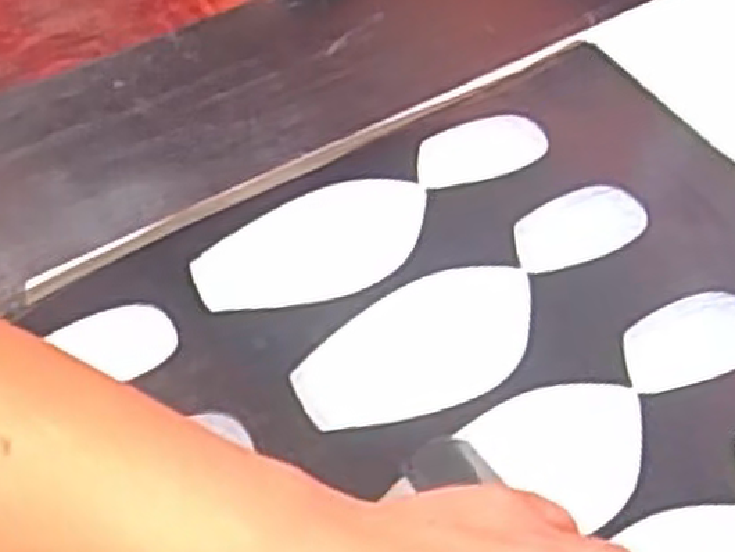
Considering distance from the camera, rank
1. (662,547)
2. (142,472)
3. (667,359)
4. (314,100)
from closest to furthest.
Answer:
(142,472)
(662,547)
(667,359)
(314,100)

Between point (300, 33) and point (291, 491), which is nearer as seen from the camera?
point (291, 491)

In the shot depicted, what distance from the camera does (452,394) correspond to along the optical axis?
1.517 feet

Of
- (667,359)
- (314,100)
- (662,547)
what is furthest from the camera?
(314,100)

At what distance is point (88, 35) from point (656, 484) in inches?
16.99

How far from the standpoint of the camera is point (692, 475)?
44.5 cm

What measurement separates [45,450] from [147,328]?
0.18m

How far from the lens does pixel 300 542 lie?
0.31 meters

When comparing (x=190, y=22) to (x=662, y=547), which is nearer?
(x=662, y=547)

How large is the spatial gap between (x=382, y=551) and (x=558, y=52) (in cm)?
36.8

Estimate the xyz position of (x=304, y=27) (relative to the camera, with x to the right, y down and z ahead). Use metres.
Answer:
(-0.039, -0.152, 0.671)

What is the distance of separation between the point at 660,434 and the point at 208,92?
0.32m

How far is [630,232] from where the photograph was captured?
527 mm

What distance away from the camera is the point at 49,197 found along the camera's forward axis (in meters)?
0.57

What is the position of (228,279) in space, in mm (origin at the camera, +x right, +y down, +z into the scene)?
(-62, 2, 493)

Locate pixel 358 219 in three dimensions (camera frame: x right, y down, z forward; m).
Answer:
(-0.004, -0.026, 0.518)

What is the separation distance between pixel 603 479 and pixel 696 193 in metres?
0.17

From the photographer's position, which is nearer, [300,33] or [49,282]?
[49,282]

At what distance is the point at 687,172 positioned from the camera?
1.833 ft

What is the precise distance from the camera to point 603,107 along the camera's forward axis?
58.5 cm

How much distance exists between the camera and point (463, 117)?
0.57 metres

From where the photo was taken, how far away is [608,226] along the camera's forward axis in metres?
0.53

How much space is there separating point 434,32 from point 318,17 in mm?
72
